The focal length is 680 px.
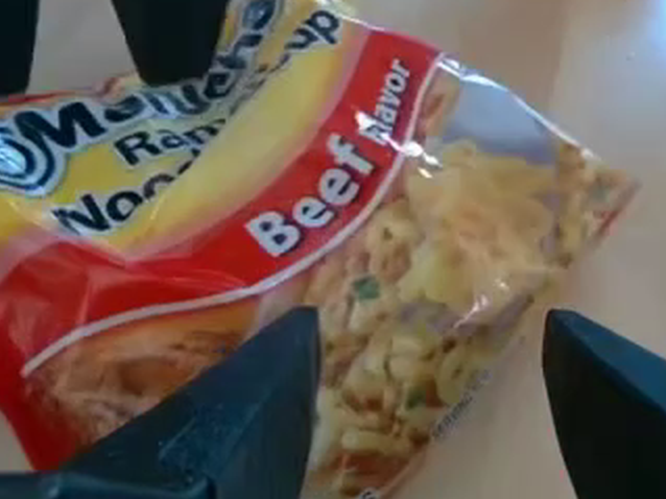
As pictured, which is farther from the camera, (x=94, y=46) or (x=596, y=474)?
(x=94, y=46)

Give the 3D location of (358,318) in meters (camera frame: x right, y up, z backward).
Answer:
(0.005, -0.012, -0.122)

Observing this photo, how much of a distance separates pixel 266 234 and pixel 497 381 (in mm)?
58

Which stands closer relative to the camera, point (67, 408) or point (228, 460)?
point (228, 460)

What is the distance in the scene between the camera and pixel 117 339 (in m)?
0.11

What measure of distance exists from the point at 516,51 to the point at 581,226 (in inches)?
3.02

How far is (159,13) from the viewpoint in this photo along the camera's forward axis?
0.353ft

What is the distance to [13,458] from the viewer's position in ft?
0.41

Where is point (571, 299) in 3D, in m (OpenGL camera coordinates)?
(0.054, -0.011, -0.151)

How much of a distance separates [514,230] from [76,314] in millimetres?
82

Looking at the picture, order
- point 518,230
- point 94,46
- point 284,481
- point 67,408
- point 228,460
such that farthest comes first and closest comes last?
point 94,46
point 518,230
point 67,408
point 284,481
point 228,460

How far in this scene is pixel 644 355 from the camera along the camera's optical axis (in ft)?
0.28

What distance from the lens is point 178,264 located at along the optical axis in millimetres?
117

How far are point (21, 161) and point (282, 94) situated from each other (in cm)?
4.9

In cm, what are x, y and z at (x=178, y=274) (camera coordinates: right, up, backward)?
(-2.6, -0.4, -11.5)

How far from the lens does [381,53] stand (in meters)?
0.14

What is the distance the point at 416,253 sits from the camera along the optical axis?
127 millimetres

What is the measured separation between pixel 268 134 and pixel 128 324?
0.04 metres

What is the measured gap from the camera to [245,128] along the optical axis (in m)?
0.13

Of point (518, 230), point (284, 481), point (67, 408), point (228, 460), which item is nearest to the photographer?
point (228, 460)

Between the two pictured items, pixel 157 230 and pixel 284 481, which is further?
pixel 157 230

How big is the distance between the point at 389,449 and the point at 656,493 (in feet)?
0.18

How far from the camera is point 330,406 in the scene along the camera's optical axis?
4.65 inches
